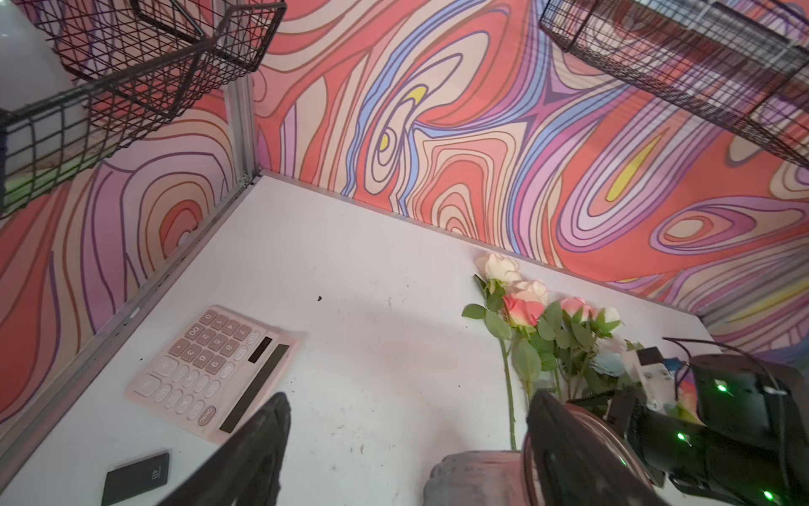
Sweeping left in the camera image, does the gripper travel away from or toward the pink calculator?
toward
Seen through the back of a slide of this image, which side holds the pink calculator, right or left?
right
